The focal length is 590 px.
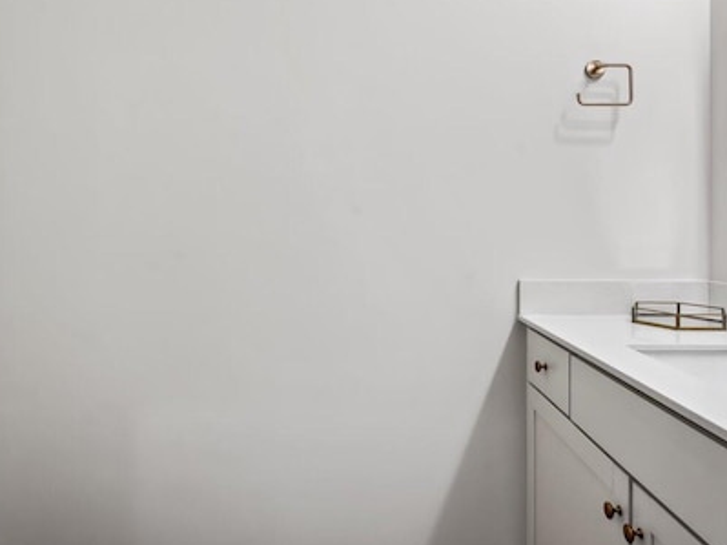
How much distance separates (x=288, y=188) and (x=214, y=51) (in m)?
0.43

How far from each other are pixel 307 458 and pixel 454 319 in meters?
0.57

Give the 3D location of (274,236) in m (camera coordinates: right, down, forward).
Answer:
(-0.25, -0.10, 1.64)

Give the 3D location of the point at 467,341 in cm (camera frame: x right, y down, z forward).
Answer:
(29, 19, 168)

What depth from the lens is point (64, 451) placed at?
1672mm

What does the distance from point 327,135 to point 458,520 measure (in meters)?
1.14

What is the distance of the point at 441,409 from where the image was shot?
66.5 inches

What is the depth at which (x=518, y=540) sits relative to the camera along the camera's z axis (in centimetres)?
172

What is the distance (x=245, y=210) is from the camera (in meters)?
1.63

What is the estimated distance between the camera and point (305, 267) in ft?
5.42

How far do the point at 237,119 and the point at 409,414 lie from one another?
3.13 ft

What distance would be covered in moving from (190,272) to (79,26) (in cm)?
75

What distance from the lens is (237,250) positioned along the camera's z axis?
1.64 m

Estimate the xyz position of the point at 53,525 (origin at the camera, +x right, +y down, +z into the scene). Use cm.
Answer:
(-86, 70, 168)

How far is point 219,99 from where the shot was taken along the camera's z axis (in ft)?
5.28

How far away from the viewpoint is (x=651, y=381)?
0.96 meters

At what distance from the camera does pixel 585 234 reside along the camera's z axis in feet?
5.47

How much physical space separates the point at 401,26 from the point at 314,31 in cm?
25
